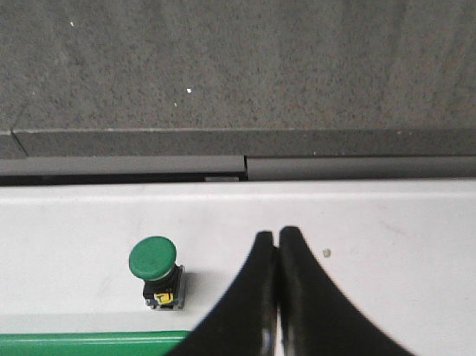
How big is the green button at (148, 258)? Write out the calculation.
Actual size ≈ 3.7 cm
Edges: (129, 258), (175, 258)
Size in pixels = 175 - 129 = 46 px
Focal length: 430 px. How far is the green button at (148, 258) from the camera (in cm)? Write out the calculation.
Distance = focal length * actual size / size in pixels = 430 * 3.7 / 46 = 34.6 cm
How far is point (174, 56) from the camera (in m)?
0.511
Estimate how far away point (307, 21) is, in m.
0.567
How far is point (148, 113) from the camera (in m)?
0.440
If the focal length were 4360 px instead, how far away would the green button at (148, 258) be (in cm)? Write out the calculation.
Distance = focal length * actual size / size in pixels = 4360 * 3.7 / 46 = 350.7 cm
